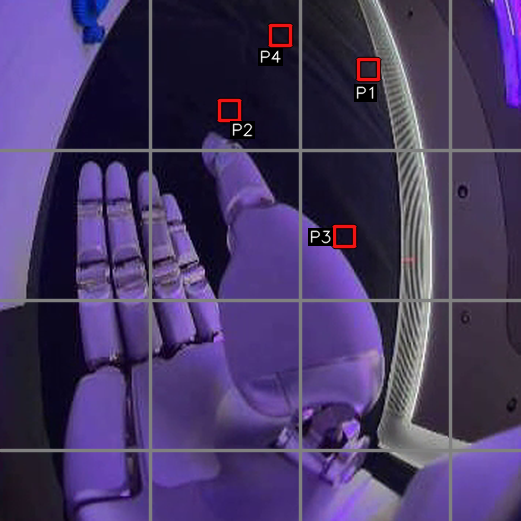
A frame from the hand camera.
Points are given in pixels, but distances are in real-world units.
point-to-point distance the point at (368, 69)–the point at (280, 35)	111.0 cm
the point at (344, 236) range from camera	91.9 cm
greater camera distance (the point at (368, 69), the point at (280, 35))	the point at (368, 69)
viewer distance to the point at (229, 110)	58.5 cm
